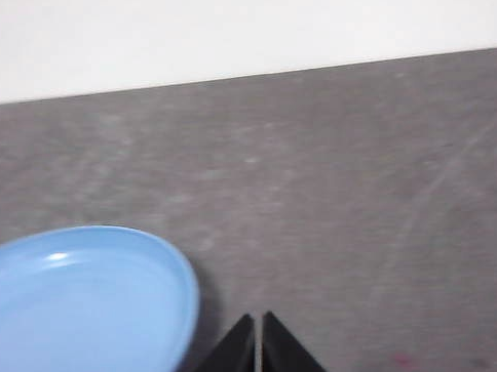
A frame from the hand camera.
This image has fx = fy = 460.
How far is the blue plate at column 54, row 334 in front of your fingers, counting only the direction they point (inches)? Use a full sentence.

To be level with the blue plate at column 54, row 334, the gripper must still advance 5.7 inches.

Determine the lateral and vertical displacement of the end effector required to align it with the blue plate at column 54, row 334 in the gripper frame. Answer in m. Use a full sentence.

Aligning the claw with the blue plate at column 54, row 334 in the end effector's frame takes 0.128 meters left and 0.104 meters down.

